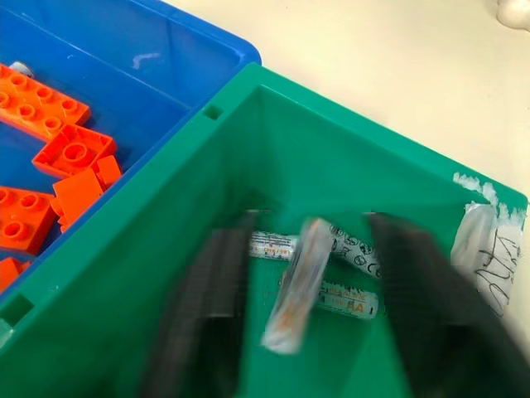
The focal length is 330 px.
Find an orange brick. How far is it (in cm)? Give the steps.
Location: (34, 108)
Edges: (24, 131), (46, 86)
Size in pixels = sqrt((46 - 24)**2 + (131 - 86)**2) = 50 px
True size ~ 2.9 cm
Distance = focal length * true size / size in pixels = 330 * 2.9 / 50 = 19.1 cm
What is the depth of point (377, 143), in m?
0.125
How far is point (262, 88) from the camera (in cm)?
13.3
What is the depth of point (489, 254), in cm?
10.6
